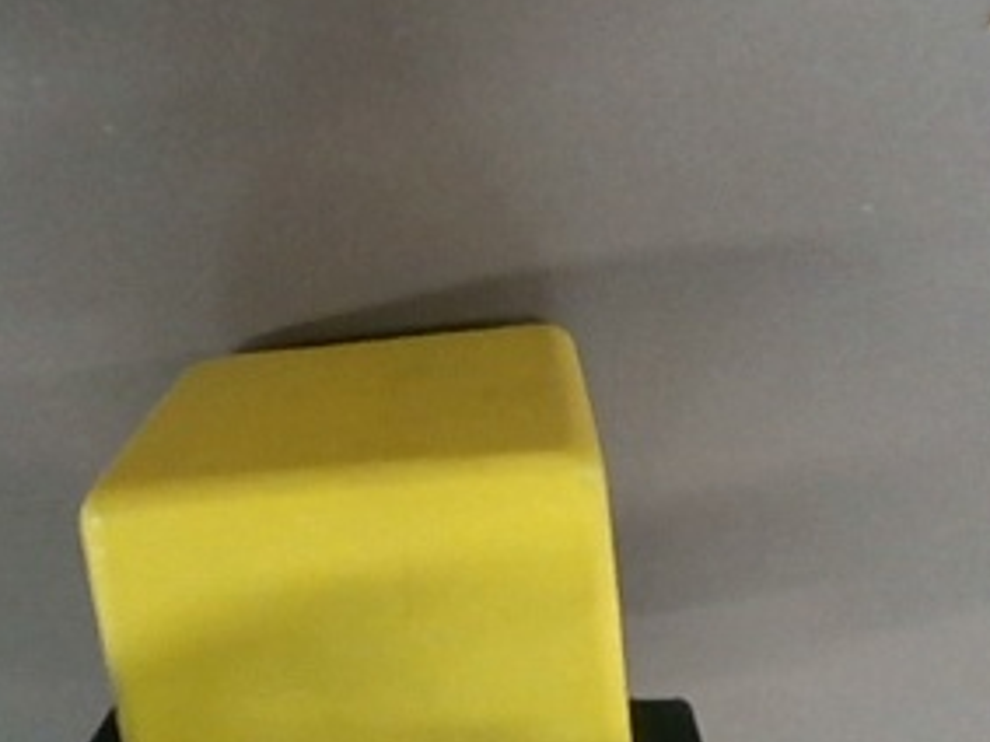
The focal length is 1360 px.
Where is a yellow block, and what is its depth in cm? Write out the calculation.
Location: (348, 544)
Edges: (114, 665), (618, 612)
Apparent size = √((618 − 114)² + (665 − 612)²) = 507 px
Actual size ≈ 4.6 cm
Depth = focal length × actual size ÷ apparent size = 1360 × 4.6 ÷ 507 = 12.3 cm
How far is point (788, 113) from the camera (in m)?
0.162
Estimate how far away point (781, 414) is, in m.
0.177
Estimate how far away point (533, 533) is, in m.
0.118
